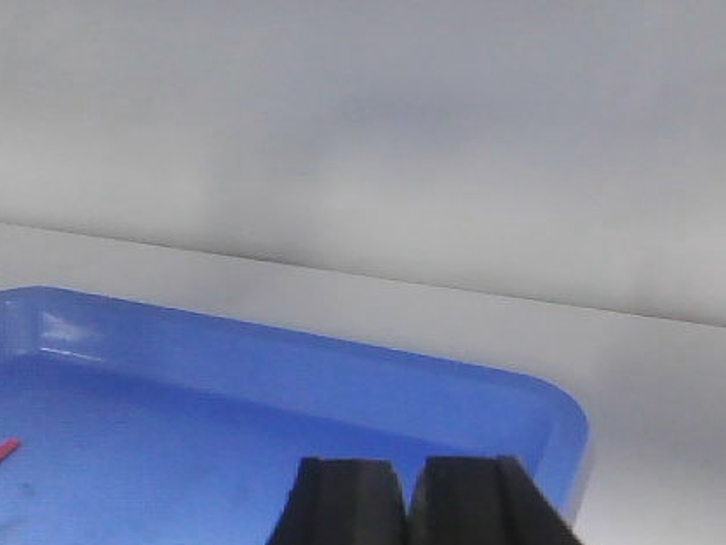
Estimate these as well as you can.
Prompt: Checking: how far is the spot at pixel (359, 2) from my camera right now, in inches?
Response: 19.0 inches

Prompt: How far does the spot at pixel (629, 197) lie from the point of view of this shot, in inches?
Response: 18.3 inches

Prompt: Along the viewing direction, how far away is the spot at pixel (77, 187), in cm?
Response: 62.0 centimeters

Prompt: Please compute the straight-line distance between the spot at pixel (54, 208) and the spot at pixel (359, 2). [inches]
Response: 11.3 inches

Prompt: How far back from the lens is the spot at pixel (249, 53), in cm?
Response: 52.2 centimeters

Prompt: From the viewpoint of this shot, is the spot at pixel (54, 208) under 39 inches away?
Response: Yes

